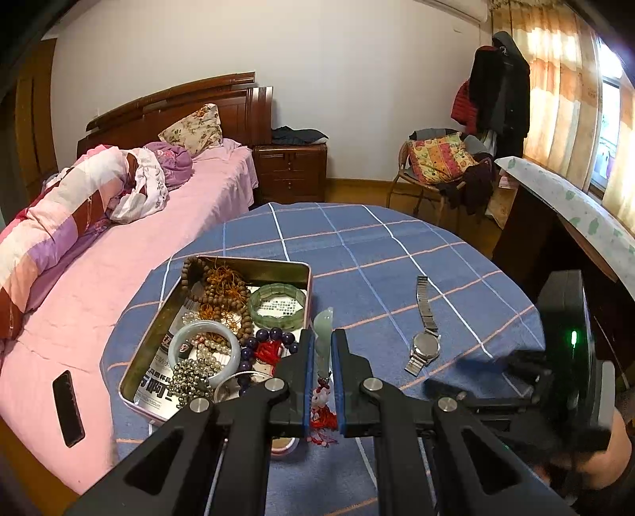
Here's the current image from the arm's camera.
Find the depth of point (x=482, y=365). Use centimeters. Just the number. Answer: 22.2
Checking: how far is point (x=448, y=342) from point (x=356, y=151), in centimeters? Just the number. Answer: 210.9
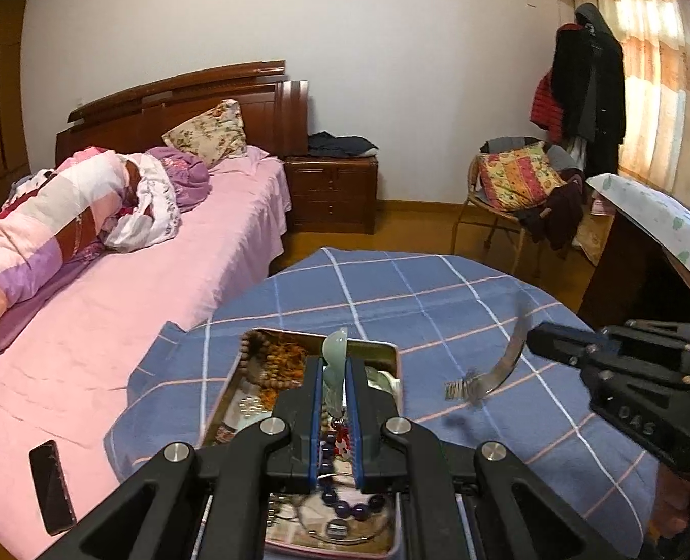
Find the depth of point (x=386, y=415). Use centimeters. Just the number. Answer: 8.5
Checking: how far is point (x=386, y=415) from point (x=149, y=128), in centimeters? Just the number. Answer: 218.3
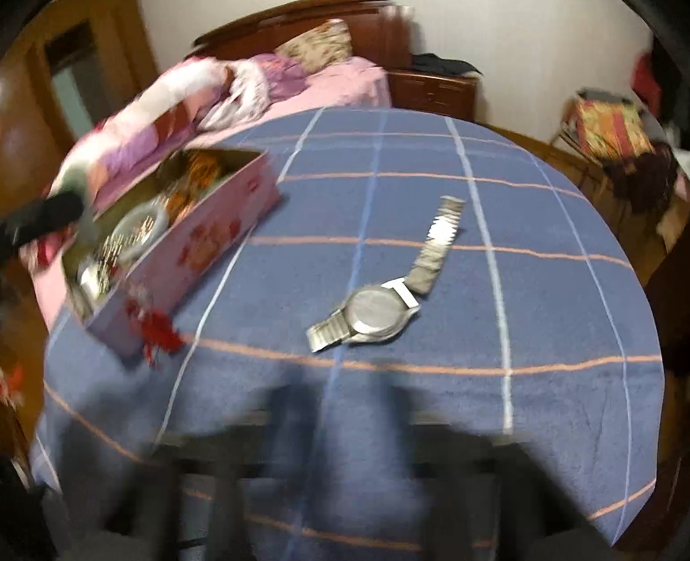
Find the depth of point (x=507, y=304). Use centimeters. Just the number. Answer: 14.7
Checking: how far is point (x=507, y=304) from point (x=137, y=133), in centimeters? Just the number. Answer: 109.6
